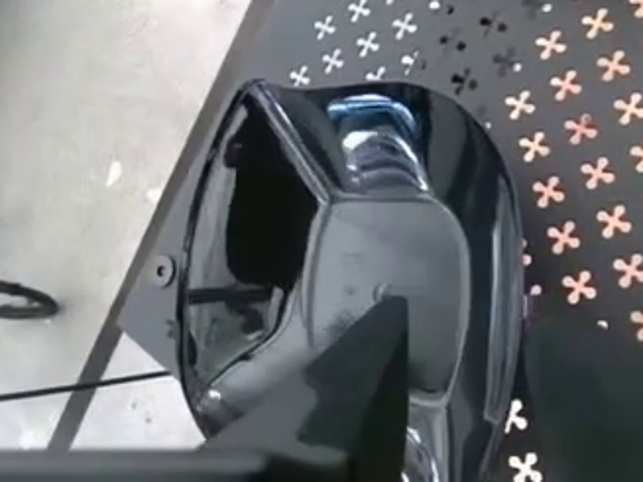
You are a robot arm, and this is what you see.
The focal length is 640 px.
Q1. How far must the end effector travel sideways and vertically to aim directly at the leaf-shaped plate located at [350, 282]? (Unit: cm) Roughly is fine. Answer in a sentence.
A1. Jog 2 cm to the left and 1 cm up.

